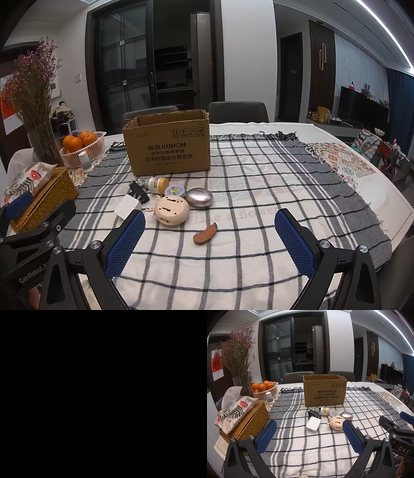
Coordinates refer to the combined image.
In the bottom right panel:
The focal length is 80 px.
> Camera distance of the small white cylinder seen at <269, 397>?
47.8 centimetres.
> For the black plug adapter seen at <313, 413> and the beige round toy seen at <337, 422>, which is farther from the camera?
The black plug adapter.
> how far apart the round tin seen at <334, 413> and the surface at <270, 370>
179.5 centimetres.
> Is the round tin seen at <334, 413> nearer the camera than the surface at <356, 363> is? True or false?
True.
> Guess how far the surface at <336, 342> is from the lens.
127.7 centimetres.
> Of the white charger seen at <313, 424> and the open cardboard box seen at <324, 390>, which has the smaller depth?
The white charger.
